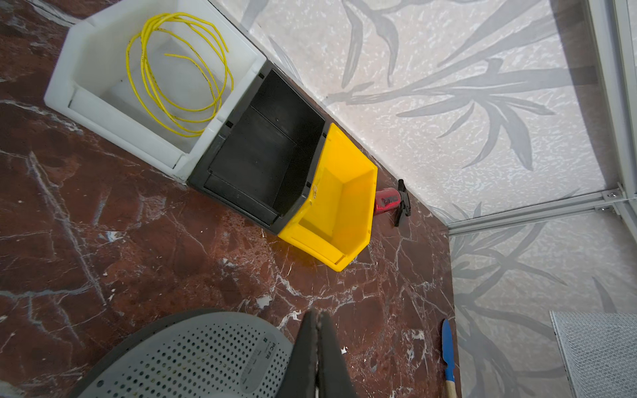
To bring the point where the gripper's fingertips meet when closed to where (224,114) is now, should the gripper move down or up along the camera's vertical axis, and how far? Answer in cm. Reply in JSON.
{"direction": "up", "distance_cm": 13.4}

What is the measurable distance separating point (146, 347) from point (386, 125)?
1.762ft

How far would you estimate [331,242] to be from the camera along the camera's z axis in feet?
1.267

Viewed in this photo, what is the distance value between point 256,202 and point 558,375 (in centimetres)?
72.7

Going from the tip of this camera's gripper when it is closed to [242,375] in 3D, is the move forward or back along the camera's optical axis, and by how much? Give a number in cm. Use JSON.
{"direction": "forward", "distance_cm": 10.0}

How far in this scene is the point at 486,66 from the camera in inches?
15.54

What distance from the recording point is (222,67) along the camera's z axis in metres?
0.305

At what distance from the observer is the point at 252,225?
0.309 m

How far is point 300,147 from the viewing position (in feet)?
1.226

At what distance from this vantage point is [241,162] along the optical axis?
0.320m

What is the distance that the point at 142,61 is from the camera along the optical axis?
0.225 meters

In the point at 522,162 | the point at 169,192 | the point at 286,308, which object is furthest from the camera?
the point at 522,162

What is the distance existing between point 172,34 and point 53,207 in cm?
20.6

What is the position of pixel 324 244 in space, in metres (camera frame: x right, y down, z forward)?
(0.011, 0.063, 0.324)

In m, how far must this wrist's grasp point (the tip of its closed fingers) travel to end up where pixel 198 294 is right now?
0.207

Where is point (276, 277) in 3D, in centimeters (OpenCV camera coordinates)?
(-5.7, 10.3, 31.0)

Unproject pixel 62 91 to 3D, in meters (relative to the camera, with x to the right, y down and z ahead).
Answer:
(-0.215, -0.085, 0.188)

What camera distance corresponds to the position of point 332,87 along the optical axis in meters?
0.485

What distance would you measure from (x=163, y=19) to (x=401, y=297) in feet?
1.836

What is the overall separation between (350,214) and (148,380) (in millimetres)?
306

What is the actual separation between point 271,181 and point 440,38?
1.186 ft

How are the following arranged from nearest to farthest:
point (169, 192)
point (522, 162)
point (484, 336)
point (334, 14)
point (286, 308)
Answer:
point (169, 192) → point (286, 308) → point (334, 14) → point (522, 162) → point (484, 336)

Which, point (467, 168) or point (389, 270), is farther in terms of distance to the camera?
point (467, 168)

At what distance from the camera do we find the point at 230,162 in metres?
0.308

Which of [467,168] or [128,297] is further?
[467,168]

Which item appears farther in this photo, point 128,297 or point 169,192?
point 169,192

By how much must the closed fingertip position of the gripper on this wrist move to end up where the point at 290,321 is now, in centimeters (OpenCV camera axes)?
(-3.6, 10.7, 21.1)
